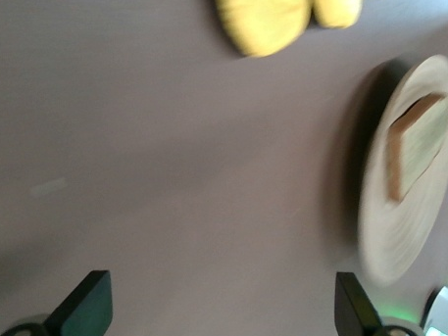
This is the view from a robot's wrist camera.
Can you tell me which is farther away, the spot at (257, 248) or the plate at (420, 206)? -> The plate at (420, 206).
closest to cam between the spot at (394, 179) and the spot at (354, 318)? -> The spot at (354, 318).
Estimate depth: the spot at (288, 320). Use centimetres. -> 41.2 cm.
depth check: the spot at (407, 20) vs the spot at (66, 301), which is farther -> The spot at (407, 20).
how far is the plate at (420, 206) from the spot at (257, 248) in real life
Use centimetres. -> 34.8 cm.
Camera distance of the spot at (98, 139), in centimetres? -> 21.3 cm.
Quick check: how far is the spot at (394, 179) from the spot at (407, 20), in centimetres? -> 20.1 cm.
